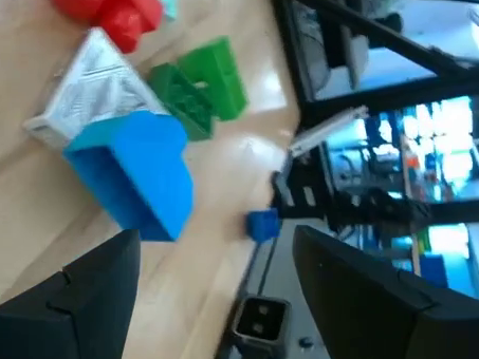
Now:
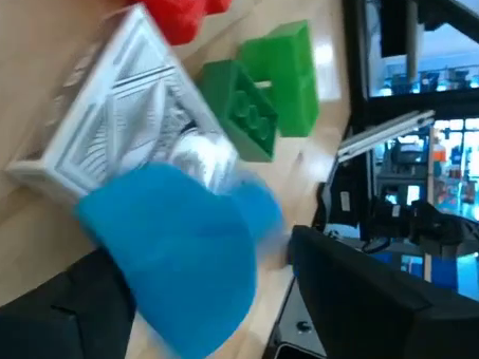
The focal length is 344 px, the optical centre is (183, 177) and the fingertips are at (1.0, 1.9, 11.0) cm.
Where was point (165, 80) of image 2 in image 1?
[118, 74]
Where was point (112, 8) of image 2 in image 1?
[81, 31]
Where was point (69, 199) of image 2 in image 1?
[61, 142]
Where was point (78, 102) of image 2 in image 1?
[63, 83]
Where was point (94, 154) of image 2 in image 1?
[75, 114]
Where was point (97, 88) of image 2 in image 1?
[73, 75]
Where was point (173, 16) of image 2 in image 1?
[121, 34]
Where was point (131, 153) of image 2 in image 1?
[98, 117]
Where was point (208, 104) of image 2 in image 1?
[155, 94]
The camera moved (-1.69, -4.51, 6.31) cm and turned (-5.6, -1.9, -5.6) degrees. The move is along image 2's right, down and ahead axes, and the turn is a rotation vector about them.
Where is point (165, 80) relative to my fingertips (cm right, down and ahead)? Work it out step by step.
Match in image 1: (118, 74)
Lens distortion: small
Corrected for the turn = (118, 74) rotated by (5.6, 1.9, 5.6) degrees = (140, 31)
Parallax in y = 31 - 80 = -49 px
Pixels from centre = 31 - 177 = -146 px
Depth = (focal length × move down - pixels from centre × move ahead) / parallax = (344 × (-4.51) - (-146) × 6.31) / (-49) = (-1551.44 - (-921.26)) / (-49) = -630.18 / (-49) = 12.9 cm
Right of the camera = (x - centre x) × depth / focal length = (165 - 183) × 12.9 / 344 = -0.7 cm
Down from the camera = (y - centre y) × depth / focal length = (80 - 177) × 12.9 / 344 = -3.6 cm
Offset = (right, down, depth) - fingertips = (-0.7, -3.6, 12.9) - (1.0, 1.9, 11.0) = (-1.7, -5.5, 1.9) cm
Between the fingers? no
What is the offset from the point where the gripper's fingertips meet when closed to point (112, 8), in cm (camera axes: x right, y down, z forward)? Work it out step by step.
Match in image 1: (81, 31)
Lens distortion: small
Corrected for the turn = (81, 31) rotated by (5.6, 1.9, 5.6) degrees = (106, -18)
Parallax in y = -18 - 8 = -26 px
Pixels from centre = -18 - 177 = -195 px
Depth = (focal length × move down - pixels from centre × move ahead) / parallax = (344 × (-4.51) - (-195) × 6.31) / (-26) = (-1551.44 - (-1230.45)) / (-26) = -320.99 / (-26) = 12.3 cm
Right of the camera = (x - centre x) × depth / focal length = (112 - 183) × 12.3 / 344 = -2.5 cm
Down from the camera = (y - centre y) × depth / focal length = (8 - 177) × 12.3 / 344 = -6.0 cm
Offset = (right, down, depth) - fingertips = (-2.5, -6.0, 12.3) - (1.0, 1.9, 11.0) = (-3.5, -7.9, 1.3) cm
Between the fingers? no
